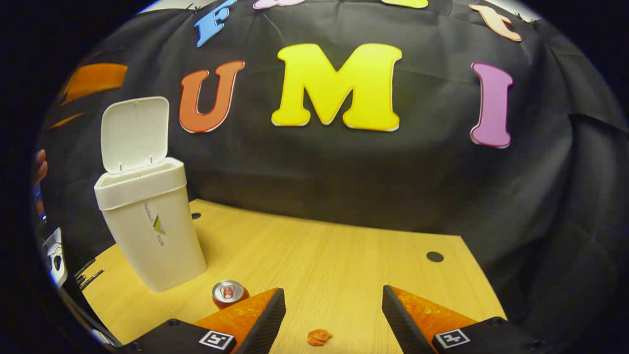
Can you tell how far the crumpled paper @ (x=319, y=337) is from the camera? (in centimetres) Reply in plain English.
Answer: The crumpled paper @ (x=319, y=337) sits 24.2 centimetres from the camera.
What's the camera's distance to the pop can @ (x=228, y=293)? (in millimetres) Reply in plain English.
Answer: From the lens, the pop can @ (x=228, y=293) is about 237 millimetres away.
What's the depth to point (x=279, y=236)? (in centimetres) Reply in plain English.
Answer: The distance between the lens and point (x=279, y=236) is 59.4 centimetres.
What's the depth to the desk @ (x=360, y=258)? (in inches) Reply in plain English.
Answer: The estimated depth of the desk @ (x=360, y=258) from the camera is 19.6 inches.
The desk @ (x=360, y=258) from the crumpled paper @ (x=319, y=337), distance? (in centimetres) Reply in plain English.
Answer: The direct distance between the desk @ (x=360, y=258) and the crumpled paper @ (x=319, y=337) works out to 28.8 centimetres.
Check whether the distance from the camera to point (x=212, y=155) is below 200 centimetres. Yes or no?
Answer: Yes
